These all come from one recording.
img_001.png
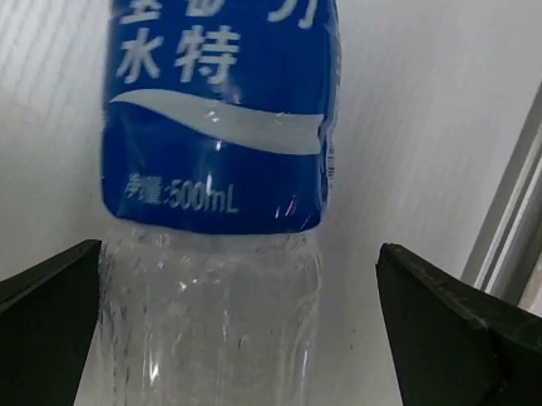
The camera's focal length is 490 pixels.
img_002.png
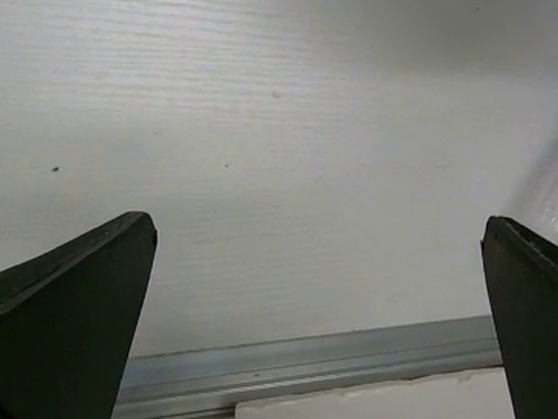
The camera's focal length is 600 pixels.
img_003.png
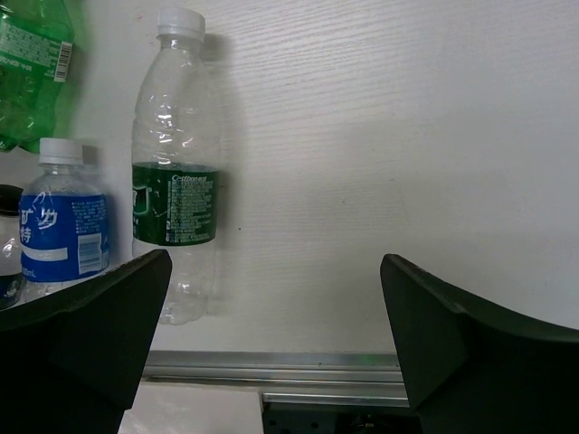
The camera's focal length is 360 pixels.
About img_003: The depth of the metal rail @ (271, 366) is 33.3 centimeters.
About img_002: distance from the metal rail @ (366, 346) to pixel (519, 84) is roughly 17.9 centimeters
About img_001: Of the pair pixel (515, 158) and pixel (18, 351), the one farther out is pixel (515, 158).
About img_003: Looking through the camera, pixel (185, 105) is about 25.2 centimeters away.
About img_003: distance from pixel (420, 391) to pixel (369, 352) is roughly 21.4 centimeters
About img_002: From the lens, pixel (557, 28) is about 34.6 centimeters away.
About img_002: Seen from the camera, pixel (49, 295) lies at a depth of 10.3 centimeters.
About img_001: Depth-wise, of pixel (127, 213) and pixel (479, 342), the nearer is pixel (479, 342).
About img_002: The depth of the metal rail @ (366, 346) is 34.7 centimeters.
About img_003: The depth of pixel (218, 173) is 27.1 centimeters.
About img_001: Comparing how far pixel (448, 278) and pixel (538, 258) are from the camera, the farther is pixel (538, 258).
